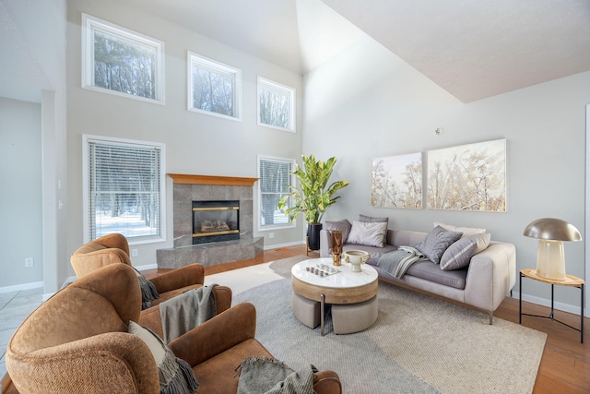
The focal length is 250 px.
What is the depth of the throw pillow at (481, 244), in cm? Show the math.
Opposite edges: (489, 232), (474, 254)
Actual size ≈ 29.3 cm
Size in the image = √((489 - 474)² + (254 - 232)²) = 27 px
Distance = focal length · actual size / size in the image = 250 · 29.3 / 27 = 271.3 cm
